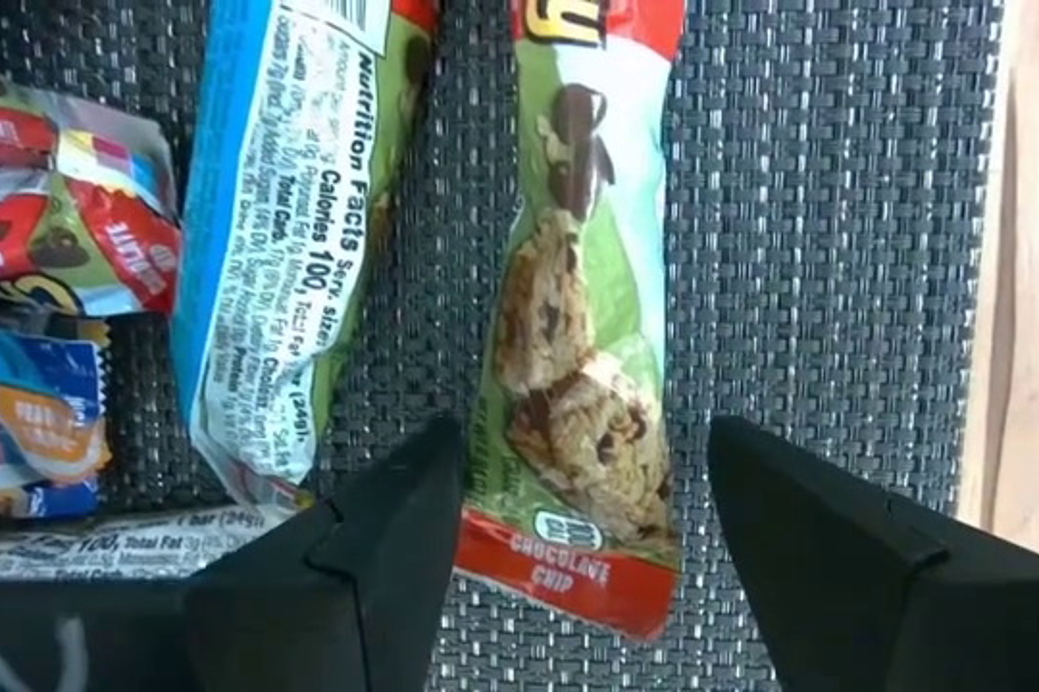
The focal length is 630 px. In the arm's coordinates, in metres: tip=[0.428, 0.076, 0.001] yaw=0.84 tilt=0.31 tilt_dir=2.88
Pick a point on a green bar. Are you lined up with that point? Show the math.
Green bar: pixel (574, 308)
Spot straight below the gripper: (601, 448)
Gap right in the picture ≈ -0.003 m
Gap up in the picture ≈ 0.026 m
Picture right, in the arm's axes = (cos(yaw), sin(yaw)) = (cos(0.84), sin(0.84)) = (0.667, 0.745)
Picture up, in the arm's axes = (-sin(yaw), cos(yaw)) = (-0.745, 0.667)
Move = gap right × picture right + gap up × picture up = -0.003 × (0.667, 0.745) + 0.026 × (-0.745, 0.667) = (-0.021, 0.015) m
New position = tip + move = (0.428, 0.076) + (-0.021, 0.015) = (0.407, 0.091) m
Length of the move = √((-0.021)² + 0.015²) = 0.026 m
Lined up (within 0.02 m)? 0.026 ≥ 0.02, so no
